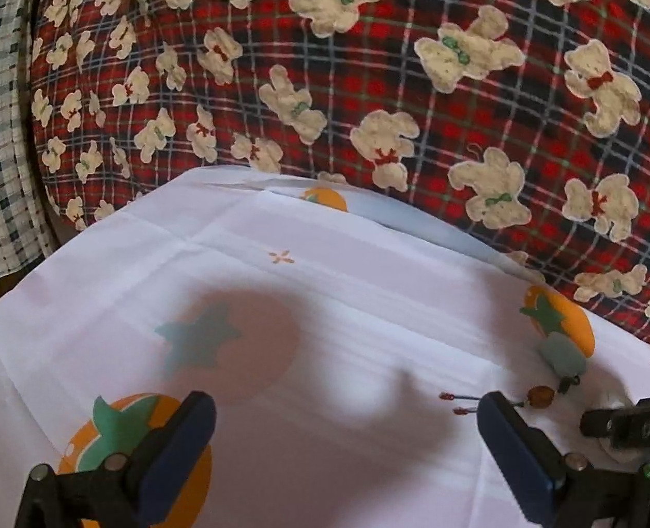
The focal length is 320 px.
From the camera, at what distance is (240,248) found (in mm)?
245

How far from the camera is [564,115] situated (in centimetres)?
16.3

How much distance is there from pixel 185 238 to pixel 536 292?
0.32 m

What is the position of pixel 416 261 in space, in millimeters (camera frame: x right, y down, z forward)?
(77, -3, 260)

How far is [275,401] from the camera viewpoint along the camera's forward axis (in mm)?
147

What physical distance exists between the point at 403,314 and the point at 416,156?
13.3 centimetres

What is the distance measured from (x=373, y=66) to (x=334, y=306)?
7.35 inches

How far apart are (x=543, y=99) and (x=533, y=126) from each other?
0.079ft

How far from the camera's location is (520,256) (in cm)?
25.4

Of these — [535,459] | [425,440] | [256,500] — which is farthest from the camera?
[425,440]

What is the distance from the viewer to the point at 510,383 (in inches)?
6.57

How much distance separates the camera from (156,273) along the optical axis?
0.689 feet

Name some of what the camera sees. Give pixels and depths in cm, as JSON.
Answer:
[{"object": "white cloth", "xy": [302, 282], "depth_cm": 22.3}, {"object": "pale green soft charm", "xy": [560, 357], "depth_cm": 17.6}, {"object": "amber bead", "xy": [542, 394], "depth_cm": 15.3}]

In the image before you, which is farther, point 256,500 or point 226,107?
point 226,107

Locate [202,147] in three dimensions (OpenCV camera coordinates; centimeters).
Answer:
(-16.0, -15.5, 37.4)

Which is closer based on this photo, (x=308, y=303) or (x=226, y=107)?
(x=308, y=303)

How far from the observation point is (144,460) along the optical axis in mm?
62

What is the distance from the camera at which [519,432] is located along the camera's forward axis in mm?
71
